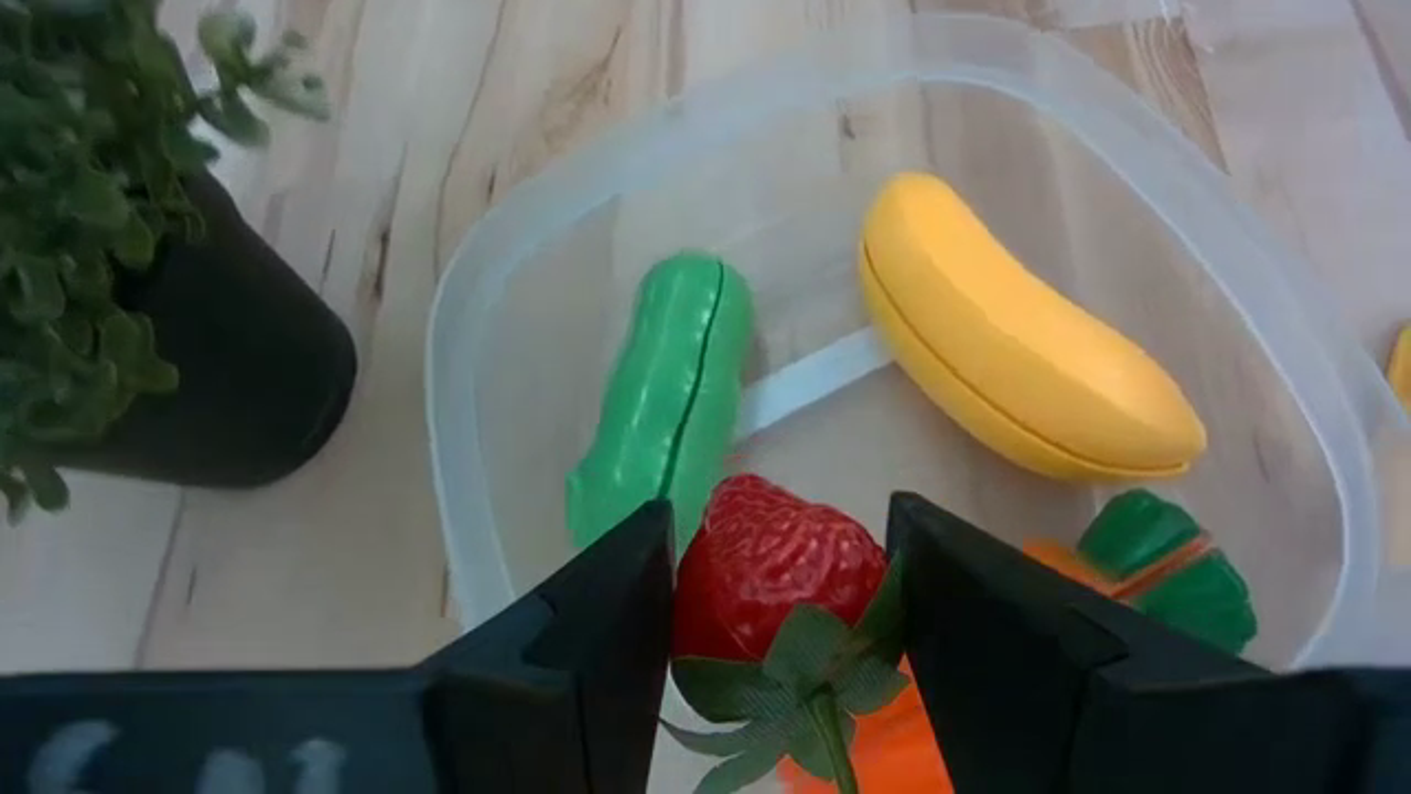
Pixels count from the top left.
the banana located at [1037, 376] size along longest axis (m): 0.084
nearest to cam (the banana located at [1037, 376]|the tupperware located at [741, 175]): banana
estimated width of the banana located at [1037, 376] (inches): 1.3
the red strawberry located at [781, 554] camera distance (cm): 9.7
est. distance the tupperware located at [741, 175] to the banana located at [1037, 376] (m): 0.119
